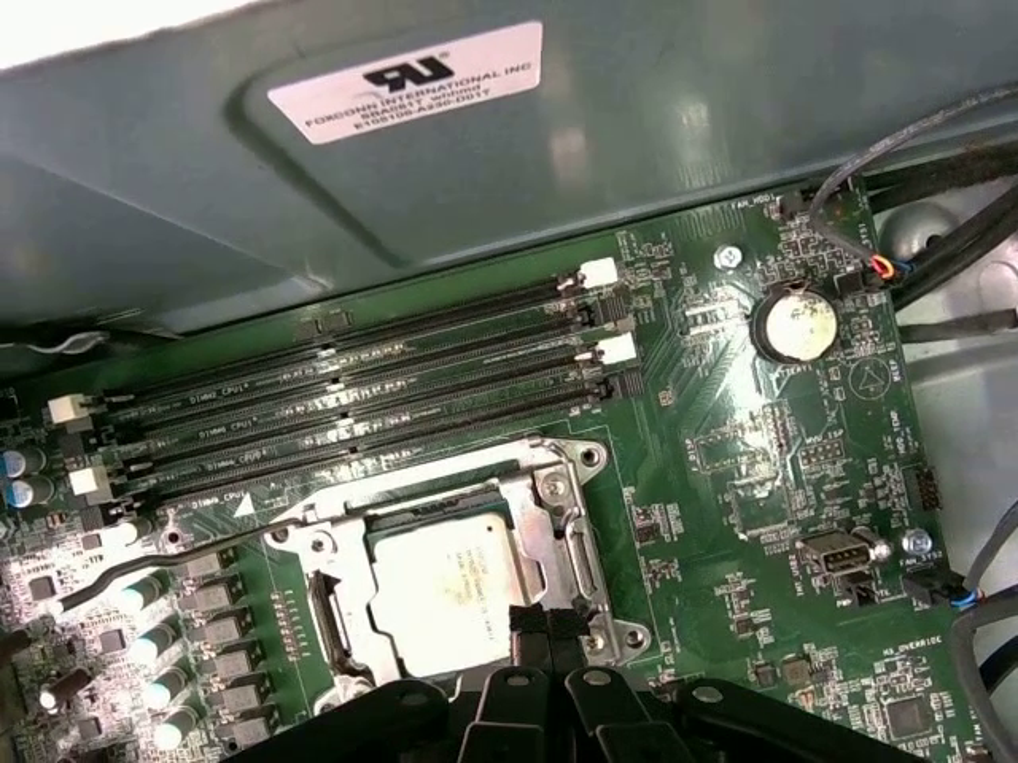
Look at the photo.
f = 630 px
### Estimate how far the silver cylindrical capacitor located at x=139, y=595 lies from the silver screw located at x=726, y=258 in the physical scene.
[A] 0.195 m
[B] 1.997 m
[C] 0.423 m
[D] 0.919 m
A

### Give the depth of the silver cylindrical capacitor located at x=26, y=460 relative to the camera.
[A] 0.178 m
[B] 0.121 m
A

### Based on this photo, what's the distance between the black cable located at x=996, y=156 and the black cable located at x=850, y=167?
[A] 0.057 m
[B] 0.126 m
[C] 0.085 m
C

